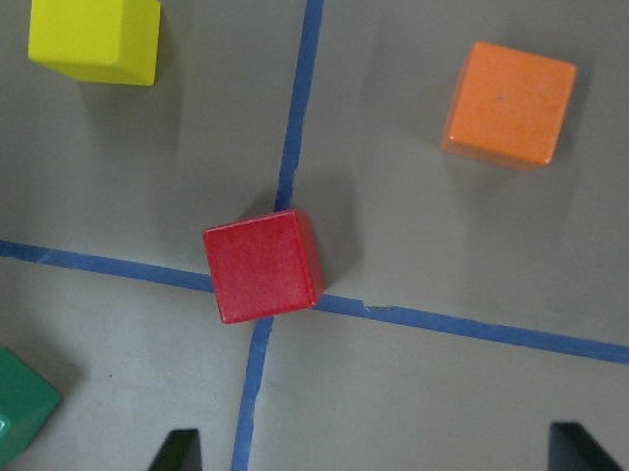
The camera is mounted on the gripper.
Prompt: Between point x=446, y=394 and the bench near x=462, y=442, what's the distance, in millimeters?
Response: roughly 29 millimeters

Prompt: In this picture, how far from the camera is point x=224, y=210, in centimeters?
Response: roughly 33.1 centimeters

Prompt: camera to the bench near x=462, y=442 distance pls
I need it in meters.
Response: roughly 0.320 meters

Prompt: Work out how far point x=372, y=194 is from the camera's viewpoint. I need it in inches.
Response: roughly 12.6 inches

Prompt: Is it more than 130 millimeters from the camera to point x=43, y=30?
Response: yes

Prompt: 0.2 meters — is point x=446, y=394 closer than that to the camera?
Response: no

